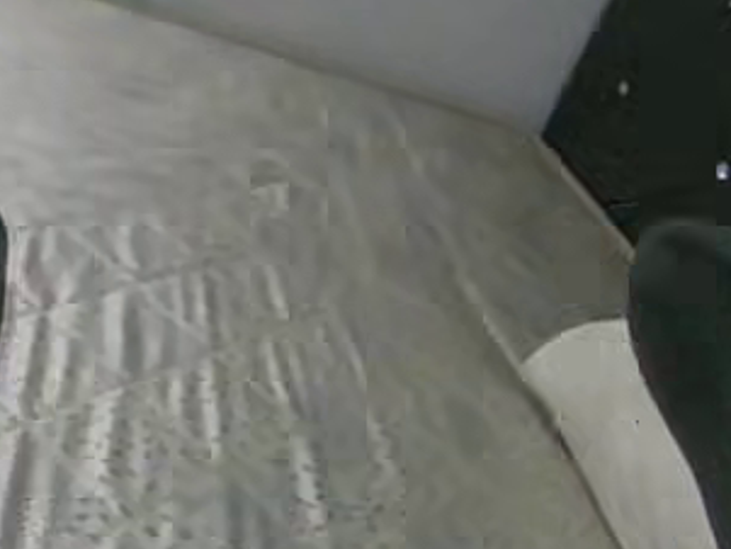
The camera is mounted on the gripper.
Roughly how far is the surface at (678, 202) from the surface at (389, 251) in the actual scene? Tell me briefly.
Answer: Straight line: 0.43 metres.
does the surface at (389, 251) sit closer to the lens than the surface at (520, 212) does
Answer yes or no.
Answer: yes
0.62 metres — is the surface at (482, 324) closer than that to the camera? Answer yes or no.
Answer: no
